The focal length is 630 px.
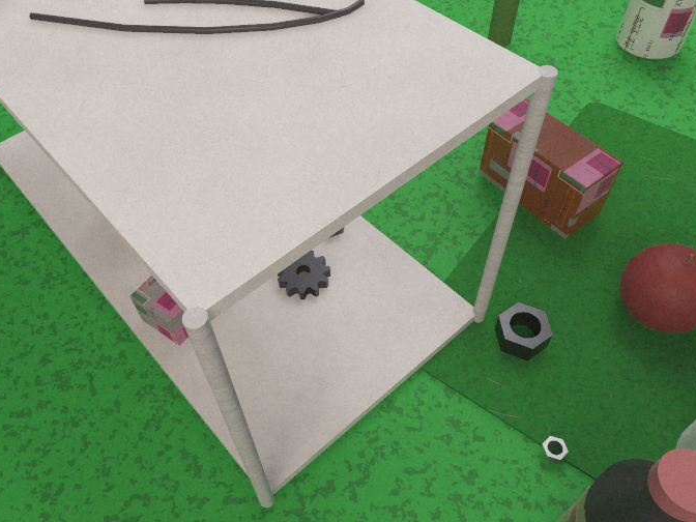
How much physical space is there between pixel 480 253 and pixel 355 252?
0.378 feet

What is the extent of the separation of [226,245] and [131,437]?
0.927 feet

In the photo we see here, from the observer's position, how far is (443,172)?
2.159 ft

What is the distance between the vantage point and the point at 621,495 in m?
0.326

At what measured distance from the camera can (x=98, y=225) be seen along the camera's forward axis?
0.606 metres

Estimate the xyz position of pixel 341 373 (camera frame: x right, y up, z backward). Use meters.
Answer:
(-0.006, -0.090, -0.508)

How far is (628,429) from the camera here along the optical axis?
488 millimetres

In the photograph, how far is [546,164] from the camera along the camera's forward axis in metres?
0.566

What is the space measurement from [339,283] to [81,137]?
0.285m

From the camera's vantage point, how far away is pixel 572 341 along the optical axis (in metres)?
0.534

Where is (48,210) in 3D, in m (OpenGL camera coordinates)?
(-0.300, 0.050, -0.619)

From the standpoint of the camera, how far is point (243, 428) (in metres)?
0.342

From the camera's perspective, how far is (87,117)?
0.332 metres

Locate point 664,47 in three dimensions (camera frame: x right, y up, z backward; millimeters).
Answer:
(363, 246, -743)

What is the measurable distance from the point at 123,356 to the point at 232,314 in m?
0.099

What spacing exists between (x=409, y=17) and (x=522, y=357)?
28.6 centimetres

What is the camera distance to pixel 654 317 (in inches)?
19.87
